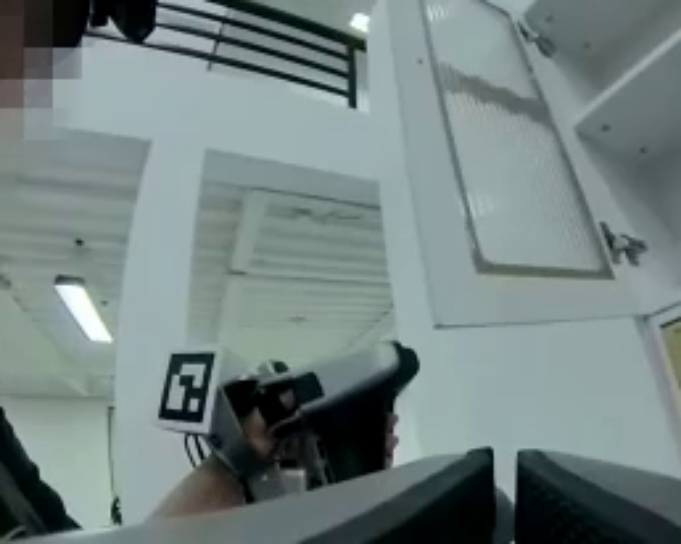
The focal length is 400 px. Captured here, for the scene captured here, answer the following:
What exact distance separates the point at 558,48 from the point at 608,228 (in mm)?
494

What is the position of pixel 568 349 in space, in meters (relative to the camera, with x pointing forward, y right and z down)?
(0.834, 0.528, 0.198)

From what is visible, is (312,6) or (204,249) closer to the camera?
(204,249)

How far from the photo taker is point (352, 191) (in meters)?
2.074

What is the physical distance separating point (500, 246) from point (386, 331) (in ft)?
14.788

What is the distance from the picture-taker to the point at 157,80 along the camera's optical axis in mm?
1787

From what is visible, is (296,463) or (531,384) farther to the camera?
(531,384)

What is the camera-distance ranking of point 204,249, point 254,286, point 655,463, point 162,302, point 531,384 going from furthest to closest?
point 254,286
point 204,249
point 162,302
point 531,384
point 655,463

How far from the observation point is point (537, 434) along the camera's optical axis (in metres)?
0.919

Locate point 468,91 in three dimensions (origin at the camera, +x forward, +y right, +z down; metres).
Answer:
(0.468, 0.152, -0.236)

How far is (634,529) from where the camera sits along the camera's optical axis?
50mm

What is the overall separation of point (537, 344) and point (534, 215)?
658mm

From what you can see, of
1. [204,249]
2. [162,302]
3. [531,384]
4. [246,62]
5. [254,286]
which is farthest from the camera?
[254,286]

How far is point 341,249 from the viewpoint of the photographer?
3.139 m

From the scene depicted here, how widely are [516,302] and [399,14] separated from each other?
424mm

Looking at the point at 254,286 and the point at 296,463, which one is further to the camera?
the point at 254,286

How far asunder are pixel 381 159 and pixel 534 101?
59.67 inches

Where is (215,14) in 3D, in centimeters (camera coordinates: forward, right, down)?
(235.8, -88.6, -155.7)

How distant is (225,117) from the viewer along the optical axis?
6.056ft

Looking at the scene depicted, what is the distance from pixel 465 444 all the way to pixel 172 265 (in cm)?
119.9

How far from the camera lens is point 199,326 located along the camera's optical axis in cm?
411.2

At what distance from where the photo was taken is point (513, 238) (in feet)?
1.238

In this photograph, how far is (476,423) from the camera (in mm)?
1164
